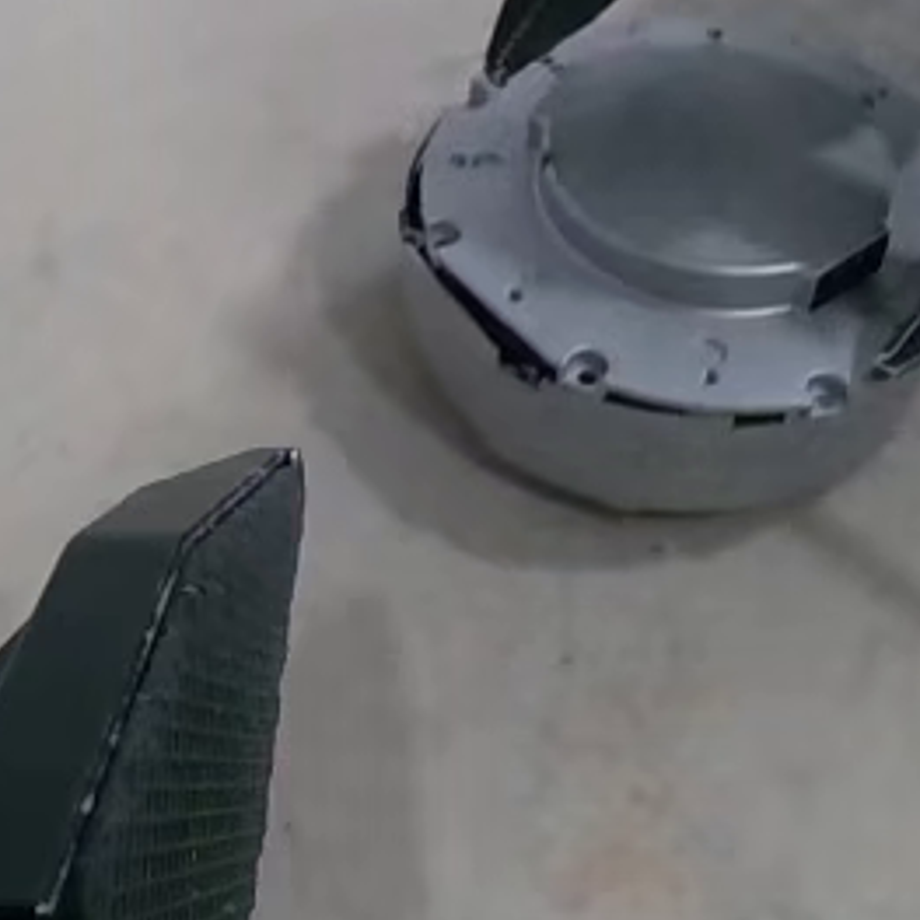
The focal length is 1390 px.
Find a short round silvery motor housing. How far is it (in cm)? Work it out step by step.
Position in the image: (673, 232)
Edge pixels: (420, 148), (880, 353)
Span in pixels = sqrt((880 - 420)^2 + (353 - 148)^2) = 504 px
Actual span: about 7.8 cm
Depth = focal length * actual span / span in pixels = 1390 * 7.8 / 504 = 21.5 cm
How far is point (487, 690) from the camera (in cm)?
18.9
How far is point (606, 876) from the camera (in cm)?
17.3
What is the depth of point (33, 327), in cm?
23.0
